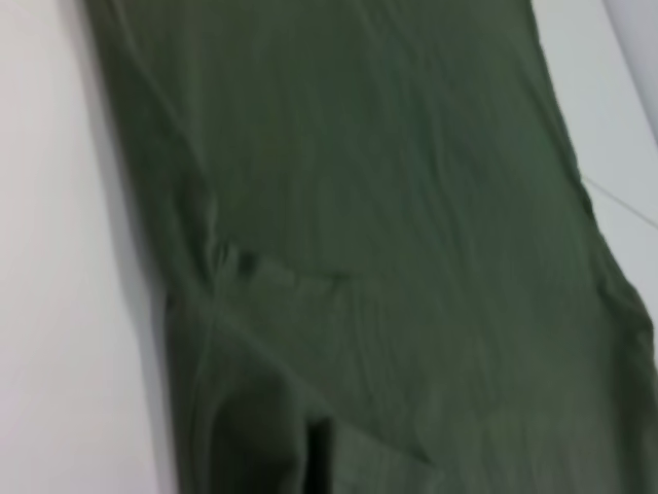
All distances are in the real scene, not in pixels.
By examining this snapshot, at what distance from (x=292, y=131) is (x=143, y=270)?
0.120m

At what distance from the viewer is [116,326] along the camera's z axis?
0.683 feet

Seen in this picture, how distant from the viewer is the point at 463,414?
0.327m

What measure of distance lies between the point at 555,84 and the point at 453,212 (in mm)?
349

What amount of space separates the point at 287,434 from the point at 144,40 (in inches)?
6.56

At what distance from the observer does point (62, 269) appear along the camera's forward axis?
0.202 meters

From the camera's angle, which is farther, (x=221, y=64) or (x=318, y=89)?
(x=318, y=89)

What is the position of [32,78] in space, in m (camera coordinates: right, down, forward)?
(-0.101, -0.060, 0.220)

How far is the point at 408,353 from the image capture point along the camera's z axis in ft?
1.020

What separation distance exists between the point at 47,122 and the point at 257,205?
89 mm

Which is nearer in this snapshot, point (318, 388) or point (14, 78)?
point (14, 78)

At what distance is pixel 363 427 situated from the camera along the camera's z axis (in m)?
0.265

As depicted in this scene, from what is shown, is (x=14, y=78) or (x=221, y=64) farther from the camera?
(x=221, y=64)

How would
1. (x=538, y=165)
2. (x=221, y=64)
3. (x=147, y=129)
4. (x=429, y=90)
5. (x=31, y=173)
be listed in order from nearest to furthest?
(x=31, y=173) < (x=147, y=129) < (x=221, y=64) < (x=429, y=90) < (x=538, y=165)

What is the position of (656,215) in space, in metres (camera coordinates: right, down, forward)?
(0.418, -0.044, 0.791)

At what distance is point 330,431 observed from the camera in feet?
0.806

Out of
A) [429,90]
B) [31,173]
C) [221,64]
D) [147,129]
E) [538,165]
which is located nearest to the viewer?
[31,173]

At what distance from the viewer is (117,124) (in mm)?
237

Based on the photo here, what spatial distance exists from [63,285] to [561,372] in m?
0.341

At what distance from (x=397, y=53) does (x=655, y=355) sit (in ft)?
1.085

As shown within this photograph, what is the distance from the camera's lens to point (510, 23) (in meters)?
0.610

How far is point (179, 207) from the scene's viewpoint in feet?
0.753

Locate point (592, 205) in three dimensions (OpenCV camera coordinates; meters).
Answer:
(0.267, -0.045, 0.625)
